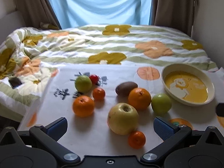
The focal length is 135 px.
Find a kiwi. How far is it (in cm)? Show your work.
Location: (126, 88)
Edges: (117, 95), (132, 81)
Apparent span = √((132 − 117)² + (95 − 81)²) = 21 px
Real span ≈ 5.9 cm
Depth = focal length × real span / apparent span = 135 × 5.9 / 21 = 37.9 cm
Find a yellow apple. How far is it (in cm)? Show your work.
Location: (123, 118)
Edges: (107, 117), (139, 121)
Apparent span = √((139 − 107)² + (121 − 117)²) = 32 px
Real span ≈ 7.1 cm
Depth = focal length × real span / apparent span = 135 × 7.1 / 32 = 30.0 cm
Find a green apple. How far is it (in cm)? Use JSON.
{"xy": [161, 103], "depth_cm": 31.9}
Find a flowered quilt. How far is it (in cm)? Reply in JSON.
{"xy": [112, 47], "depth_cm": 98.8}
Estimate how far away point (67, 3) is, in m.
1.404
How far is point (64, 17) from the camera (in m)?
1.535
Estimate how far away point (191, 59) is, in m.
0.833
